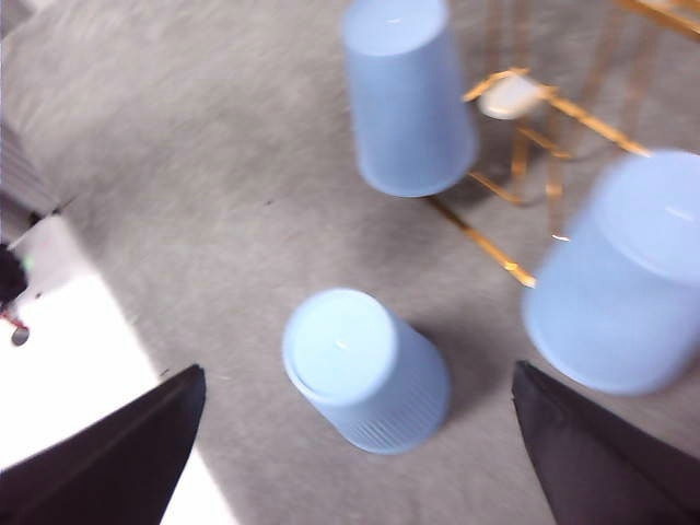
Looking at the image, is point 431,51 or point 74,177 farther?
point 74,177

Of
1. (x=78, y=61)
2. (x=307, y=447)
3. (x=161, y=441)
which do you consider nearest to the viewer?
(x=161, y=441)

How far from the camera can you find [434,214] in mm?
373

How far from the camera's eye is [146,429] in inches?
3.69

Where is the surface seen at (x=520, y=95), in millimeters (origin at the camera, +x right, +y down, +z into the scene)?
(73, -75, 225)

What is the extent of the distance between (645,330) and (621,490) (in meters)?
0.14

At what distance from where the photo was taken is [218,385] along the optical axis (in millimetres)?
360

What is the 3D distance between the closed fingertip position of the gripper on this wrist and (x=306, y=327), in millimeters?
124

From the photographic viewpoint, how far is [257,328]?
14.61 inches

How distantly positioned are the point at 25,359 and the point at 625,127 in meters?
0.51

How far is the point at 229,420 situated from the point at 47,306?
21.2cm

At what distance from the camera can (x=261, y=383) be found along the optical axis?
1.156 ft

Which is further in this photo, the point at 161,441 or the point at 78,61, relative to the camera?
the point at 78,61

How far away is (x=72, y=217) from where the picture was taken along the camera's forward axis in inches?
18.54

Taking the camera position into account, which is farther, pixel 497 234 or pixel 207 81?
pixel 207 81

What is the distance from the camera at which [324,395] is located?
22.9 centimetres

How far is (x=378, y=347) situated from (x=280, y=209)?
0.699 ft

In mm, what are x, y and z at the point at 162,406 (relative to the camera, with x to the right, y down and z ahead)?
(-39, 29, 100)

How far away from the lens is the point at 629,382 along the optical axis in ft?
0.76

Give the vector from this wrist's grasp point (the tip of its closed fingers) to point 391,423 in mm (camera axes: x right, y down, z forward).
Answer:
(16, 57, 139)

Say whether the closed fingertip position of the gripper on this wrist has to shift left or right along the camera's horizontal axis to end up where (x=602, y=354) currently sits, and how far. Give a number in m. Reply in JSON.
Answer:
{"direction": "right", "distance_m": 0.108}

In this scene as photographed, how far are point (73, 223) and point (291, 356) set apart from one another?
336mm

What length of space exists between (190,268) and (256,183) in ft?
0.30

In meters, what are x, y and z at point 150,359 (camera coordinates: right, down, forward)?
(-0.161, 0.076, 0.384)

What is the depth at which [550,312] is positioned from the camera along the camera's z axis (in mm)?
236

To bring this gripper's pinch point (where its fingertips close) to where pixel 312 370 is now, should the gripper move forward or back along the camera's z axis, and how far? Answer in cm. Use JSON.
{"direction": "forward", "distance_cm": 11.2}

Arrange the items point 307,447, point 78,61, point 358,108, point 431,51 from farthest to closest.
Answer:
point 78,61
point 307,447
point 358,108
point 431,51
